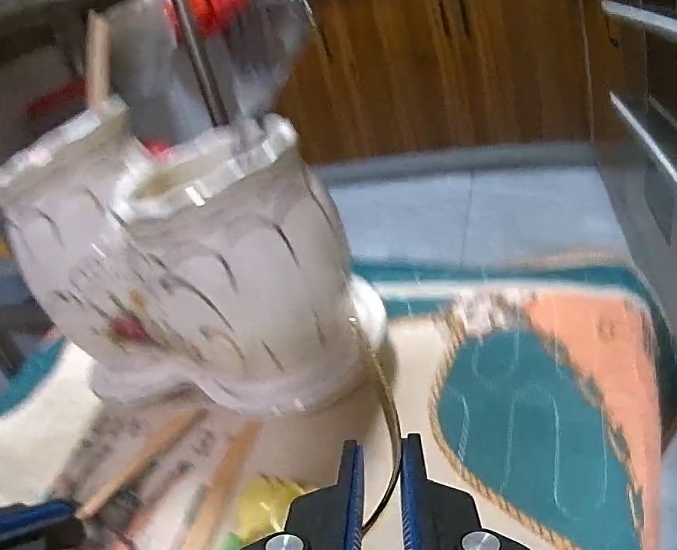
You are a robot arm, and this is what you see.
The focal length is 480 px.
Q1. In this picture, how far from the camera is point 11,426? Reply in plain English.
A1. Close to 27.7 cm.

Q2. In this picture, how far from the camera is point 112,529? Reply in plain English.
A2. Close to 18.5 cm.

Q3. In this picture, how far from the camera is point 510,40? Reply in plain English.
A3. Close to 129.5 cm.

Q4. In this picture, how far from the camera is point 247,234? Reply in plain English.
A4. Close to 16.3 cm.

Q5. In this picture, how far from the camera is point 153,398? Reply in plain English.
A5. Close to 23.3 cm.

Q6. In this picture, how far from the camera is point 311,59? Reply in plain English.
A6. Close to 152.8 cm.

